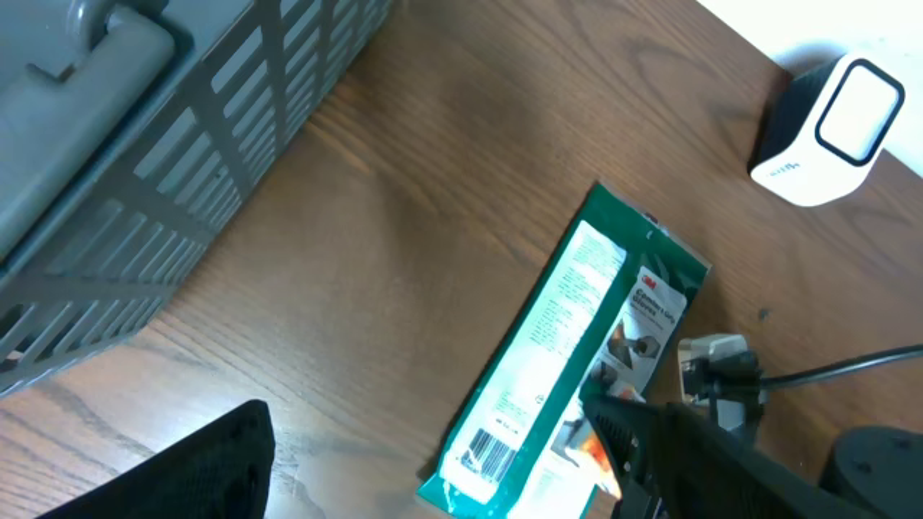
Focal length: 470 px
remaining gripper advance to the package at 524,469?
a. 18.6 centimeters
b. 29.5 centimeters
a
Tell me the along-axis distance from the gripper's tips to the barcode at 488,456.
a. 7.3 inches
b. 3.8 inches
a
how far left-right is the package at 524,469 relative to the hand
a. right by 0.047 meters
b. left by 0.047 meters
a
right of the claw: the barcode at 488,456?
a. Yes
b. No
a
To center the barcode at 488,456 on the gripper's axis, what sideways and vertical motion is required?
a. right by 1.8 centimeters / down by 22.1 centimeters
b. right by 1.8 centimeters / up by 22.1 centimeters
a
